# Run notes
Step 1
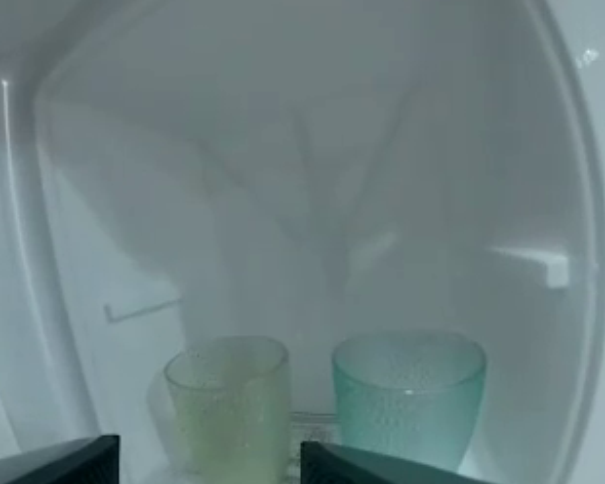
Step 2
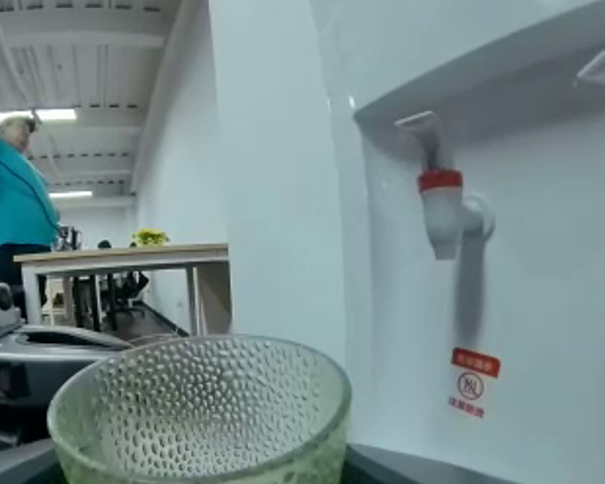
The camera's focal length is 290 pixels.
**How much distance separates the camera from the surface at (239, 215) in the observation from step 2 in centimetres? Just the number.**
91.3

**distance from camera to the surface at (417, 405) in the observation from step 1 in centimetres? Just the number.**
12.6

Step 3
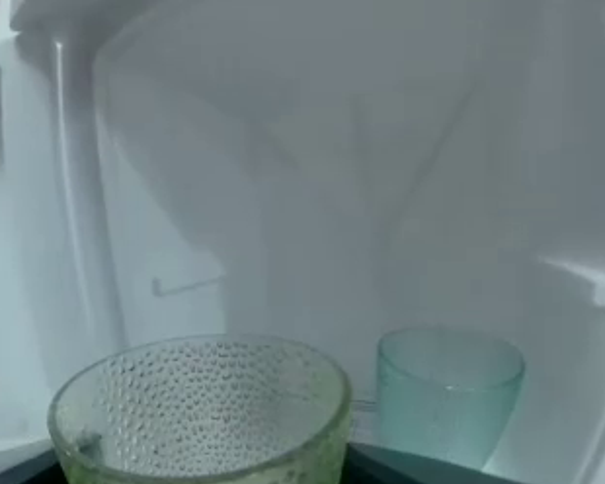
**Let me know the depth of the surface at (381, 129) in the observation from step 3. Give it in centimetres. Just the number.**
25.1

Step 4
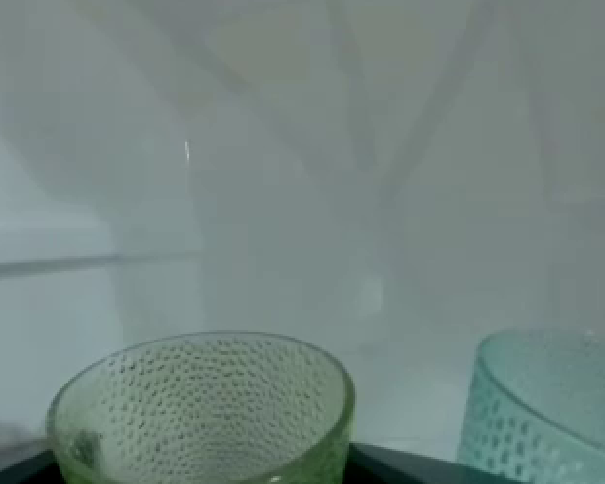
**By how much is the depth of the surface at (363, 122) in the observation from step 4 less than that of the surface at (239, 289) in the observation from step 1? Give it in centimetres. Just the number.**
10.4

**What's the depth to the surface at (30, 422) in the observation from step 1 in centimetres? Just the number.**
10.4

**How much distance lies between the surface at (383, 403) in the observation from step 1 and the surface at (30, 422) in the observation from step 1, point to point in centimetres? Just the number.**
20.6

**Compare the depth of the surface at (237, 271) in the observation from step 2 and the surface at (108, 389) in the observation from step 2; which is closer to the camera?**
surface at (108, 389) in the observation from step 2

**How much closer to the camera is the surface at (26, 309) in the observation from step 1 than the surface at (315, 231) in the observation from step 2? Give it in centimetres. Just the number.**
52.8

